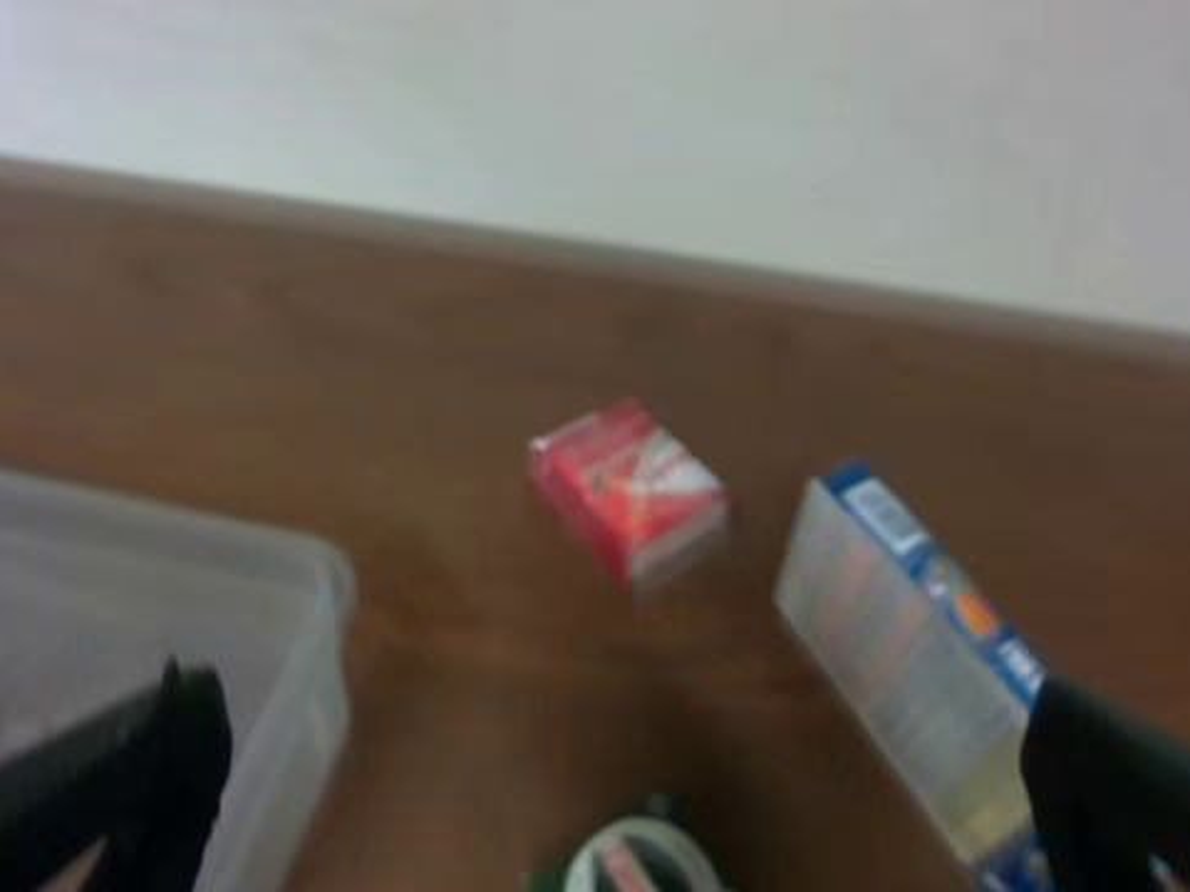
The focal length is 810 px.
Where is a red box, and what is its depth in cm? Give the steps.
Position in the image: (640, 499)
Opposite edges: (573, 423), (692, 556)
Size in the image = sqrt((692 - 573)**2 + (556 - 423)**2) = 178 px
Real size ~ 9.3 cm
Depth = focal length * real size / size in the image = 810 * 9.3 / 178 = 42.3 cm
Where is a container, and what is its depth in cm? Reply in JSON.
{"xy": [28, 585], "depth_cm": 36.1}
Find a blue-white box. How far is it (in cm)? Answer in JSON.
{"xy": [925, 660], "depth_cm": 30.3}
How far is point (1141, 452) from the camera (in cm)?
50.4
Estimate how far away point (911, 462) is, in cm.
47.8
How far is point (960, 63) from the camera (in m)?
0.47
